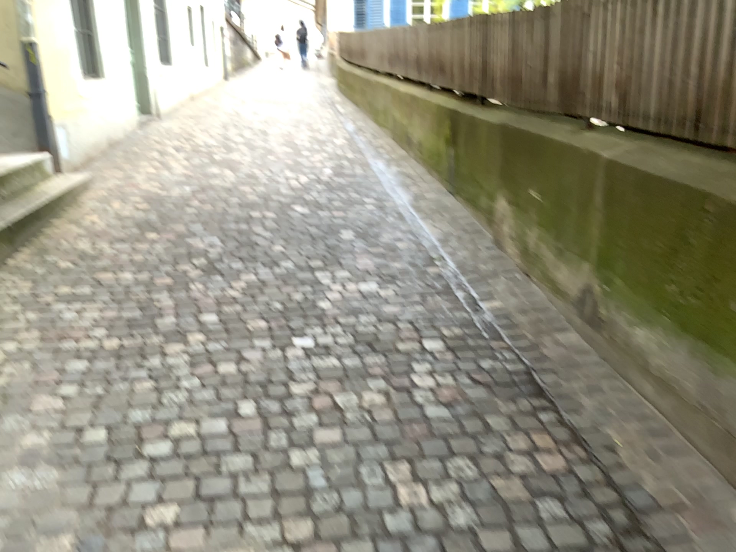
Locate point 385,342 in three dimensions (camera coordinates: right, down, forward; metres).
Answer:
(0.11, 0.31, 2.86)

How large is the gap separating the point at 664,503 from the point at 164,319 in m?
2.27

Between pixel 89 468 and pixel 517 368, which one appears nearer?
pixel 89 468

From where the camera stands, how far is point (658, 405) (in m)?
2.30

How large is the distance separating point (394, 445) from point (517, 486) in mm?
435

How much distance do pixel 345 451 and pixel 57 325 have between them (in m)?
1.69

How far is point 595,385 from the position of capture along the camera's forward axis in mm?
2508

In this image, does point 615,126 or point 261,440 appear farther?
point 615,126

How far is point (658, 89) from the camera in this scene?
2.38 metres

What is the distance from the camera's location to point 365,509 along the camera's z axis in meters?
1.86

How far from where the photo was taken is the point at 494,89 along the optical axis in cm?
436

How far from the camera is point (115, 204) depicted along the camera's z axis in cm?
491

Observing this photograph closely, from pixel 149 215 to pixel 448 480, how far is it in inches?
136

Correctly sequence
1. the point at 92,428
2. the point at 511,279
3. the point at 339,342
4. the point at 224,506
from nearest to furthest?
the point at 224,506
the point at 92,428
the point at 339,342
the point at 511,279

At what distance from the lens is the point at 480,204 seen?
4484mm

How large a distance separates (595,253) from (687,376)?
74 centimetres

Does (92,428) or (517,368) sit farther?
(517,368)

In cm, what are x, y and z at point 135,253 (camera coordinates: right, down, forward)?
(-143, -15, 387)

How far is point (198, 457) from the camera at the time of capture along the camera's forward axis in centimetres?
206

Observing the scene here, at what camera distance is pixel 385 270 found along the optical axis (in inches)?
146

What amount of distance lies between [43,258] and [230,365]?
6.12 ft

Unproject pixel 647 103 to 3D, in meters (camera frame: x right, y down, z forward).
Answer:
(1.14, -0.69, 2.46)

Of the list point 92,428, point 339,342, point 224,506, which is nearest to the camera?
point 224,506
